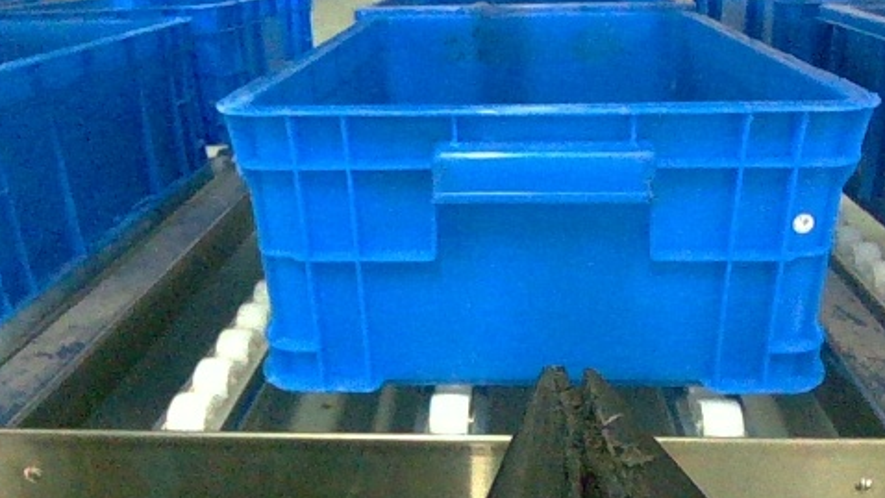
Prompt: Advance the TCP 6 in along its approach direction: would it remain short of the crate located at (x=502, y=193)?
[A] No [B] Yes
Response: B

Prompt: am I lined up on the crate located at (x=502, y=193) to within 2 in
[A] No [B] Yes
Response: A

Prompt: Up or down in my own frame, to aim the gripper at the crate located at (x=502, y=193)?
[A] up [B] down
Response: B

